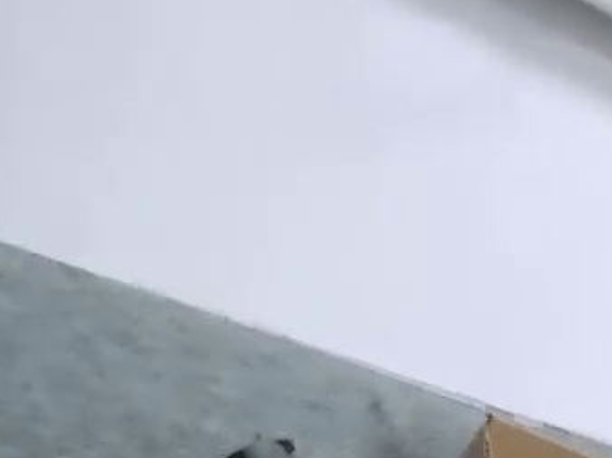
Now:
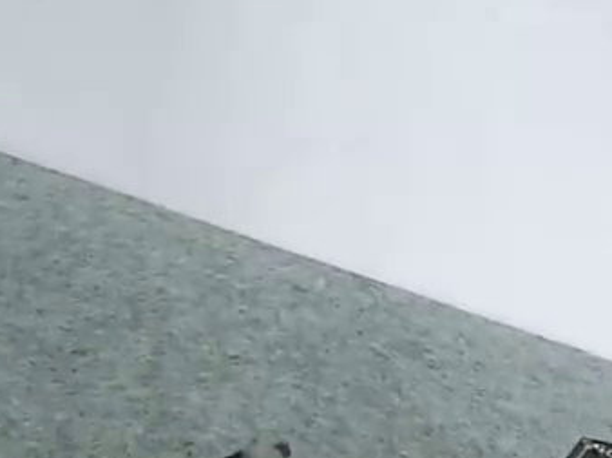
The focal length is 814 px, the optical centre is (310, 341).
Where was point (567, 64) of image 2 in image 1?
[267, 58]
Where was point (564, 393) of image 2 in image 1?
[270, 377]
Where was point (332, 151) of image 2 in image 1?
[31, 127]
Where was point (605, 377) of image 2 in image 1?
[309, 362]
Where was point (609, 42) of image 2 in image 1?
[304, 41]
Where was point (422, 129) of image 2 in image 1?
[127, 111]
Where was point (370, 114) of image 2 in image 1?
[71, 92]
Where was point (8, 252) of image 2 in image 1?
out of view
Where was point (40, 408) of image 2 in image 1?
out of view
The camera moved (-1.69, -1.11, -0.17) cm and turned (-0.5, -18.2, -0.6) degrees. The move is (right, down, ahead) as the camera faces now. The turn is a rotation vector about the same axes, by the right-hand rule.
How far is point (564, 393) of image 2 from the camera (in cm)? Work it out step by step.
In image 1: (270, 377)
Lens distortion: small
Without the rotation = (270, 377) rotated by (0.5, 18.2, 0.6) degrees = (534, 372)
Shift in x = 534 − 564 = -30 px
Pixels from centre = 534 − 310 = 224 px
Depth = (focal length × move right − pixels from centre × move ahead) ÷ shift = (814 × (-1.69) − 224 × (-0.17)) ÷ (-30) = (-1375.66 − (-38.08)) ÷ (-30) = -1337.58 ÷ (-30) = 44.6 cm
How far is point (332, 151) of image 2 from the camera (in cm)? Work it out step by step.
In image 1: (31, 127)
Lens distortion: small
Without the rotation = (31, 127) rotated by (0.5, 18.2, 0.6) degrees = (302, 130)
Shift in x = 302 − 332 = -30 px
Pixels from centre = 302 − 310 = -8 px
Depth = (focal length × move right − pixels from centre × move ahead) ÷ shift = (814 × (-1.69) − (-8) × (-0.17)) ÷ (-30) = (-1375.66 − 1.36) ÷ (-30) = -1377.02 ÷ (-30) = 45.9 cm
